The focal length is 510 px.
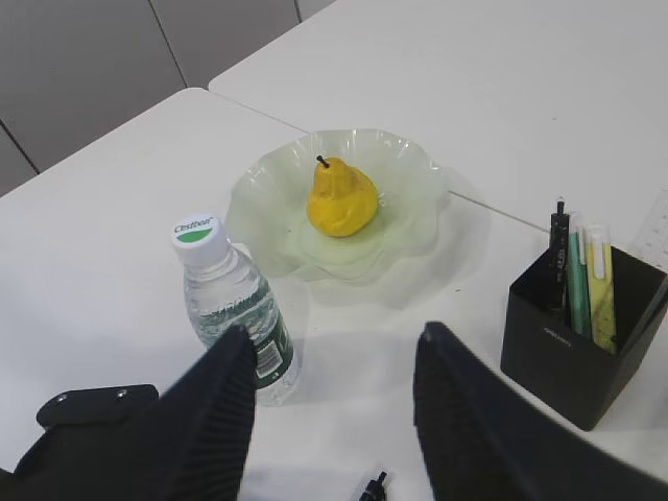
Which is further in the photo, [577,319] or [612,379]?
[577,319]

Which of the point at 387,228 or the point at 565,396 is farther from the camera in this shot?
the point at 387,228

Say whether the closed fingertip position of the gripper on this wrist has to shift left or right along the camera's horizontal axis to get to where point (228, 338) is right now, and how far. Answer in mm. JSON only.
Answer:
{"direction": "left", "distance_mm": 21}

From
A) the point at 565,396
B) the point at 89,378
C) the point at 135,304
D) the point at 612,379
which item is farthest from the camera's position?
the point at 135,304

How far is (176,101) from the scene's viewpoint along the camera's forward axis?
2.680 feet

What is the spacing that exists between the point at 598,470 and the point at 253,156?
2.088 ft

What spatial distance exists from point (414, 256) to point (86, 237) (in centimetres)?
39.2

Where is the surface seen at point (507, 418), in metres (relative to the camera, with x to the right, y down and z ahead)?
(0.026, 0.029, 0.078)

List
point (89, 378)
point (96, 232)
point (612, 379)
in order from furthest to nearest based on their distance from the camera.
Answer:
point (96, 232) > point (89, 378) > point (612, 379)

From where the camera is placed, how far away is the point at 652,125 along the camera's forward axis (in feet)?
1.91

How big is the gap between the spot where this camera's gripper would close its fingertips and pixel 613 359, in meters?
0.24

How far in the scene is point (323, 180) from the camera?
0.49 m

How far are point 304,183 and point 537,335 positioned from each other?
0.32m

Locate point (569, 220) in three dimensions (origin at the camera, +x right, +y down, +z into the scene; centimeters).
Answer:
(15.4, -0.6, 34.0)

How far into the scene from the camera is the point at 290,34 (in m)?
0.93

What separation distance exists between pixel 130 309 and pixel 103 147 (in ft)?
1.12

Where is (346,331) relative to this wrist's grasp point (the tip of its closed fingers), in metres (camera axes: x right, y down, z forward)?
(0.010, 0.064, 0.333)

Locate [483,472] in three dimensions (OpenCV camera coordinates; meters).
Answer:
(0.021, 0.034, 0.073)

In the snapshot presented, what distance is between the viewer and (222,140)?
0.71m

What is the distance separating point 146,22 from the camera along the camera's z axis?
1226mm

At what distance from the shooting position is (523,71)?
0.71 m

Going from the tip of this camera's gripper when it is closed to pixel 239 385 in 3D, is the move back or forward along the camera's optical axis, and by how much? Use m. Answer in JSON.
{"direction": "back", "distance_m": 0.020}

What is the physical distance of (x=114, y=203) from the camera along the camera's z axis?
2.141 ft

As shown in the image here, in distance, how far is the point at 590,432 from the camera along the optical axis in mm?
362

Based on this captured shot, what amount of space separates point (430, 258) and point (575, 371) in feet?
0.63

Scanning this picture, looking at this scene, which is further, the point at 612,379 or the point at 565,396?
the point at 565,396

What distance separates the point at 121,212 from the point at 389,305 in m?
0.37
